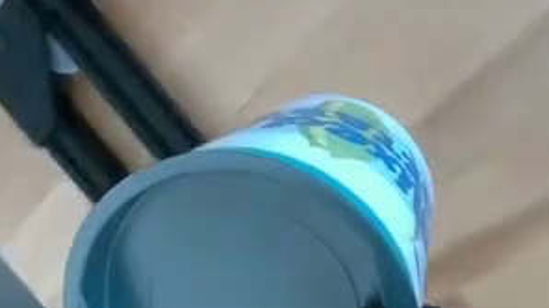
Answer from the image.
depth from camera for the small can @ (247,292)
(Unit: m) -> about 0.111m
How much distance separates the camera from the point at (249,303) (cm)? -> about 11.1cm
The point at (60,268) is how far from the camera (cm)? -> about 41.2cm
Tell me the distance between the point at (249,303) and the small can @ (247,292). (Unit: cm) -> about 0.2cm
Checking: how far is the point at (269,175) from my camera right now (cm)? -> about 10.0cm
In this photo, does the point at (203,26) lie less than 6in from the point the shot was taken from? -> no
